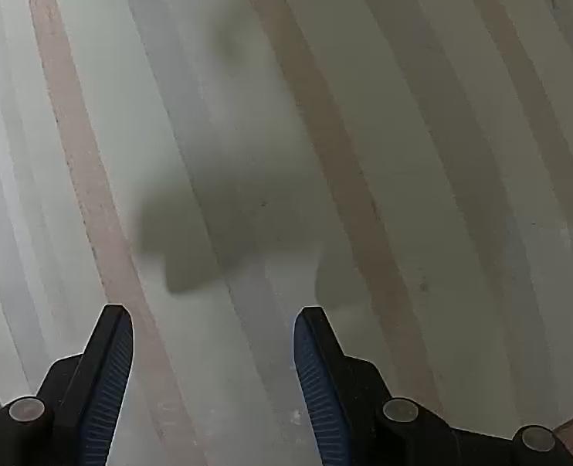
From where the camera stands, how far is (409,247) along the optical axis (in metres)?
0.171

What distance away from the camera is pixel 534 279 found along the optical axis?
17.1 centimetres

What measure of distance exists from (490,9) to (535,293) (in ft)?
0.385

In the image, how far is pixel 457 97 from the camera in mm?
173

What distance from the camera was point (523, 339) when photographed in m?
0.170

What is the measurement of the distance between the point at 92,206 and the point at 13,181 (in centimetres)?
3.9

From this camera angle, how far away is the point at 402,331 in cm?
17.0

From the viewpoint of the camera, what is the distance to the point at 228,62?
173mm

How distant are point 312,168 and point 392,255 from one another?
1.70 inches

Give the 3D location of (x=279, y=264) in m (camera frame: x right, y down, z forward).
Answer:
(-0.002, 0.011, 0.170)

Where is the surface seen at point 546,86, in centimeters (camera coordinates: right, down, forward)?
(11.2, -5.8, 17.3)

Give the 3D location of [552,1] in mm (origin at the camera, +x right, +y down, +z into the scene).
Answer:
(127, -101, 175)

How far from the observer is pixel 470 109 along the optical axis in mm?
173

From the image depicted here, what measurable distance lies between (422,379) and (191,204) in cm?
10.9

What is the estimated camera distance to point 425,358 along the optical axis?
170mm

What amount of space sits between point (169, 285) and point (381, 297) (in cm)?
7.7

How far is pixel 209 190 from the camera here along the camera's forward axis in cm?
17.1

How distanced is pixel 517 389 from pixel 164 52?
0.195 m
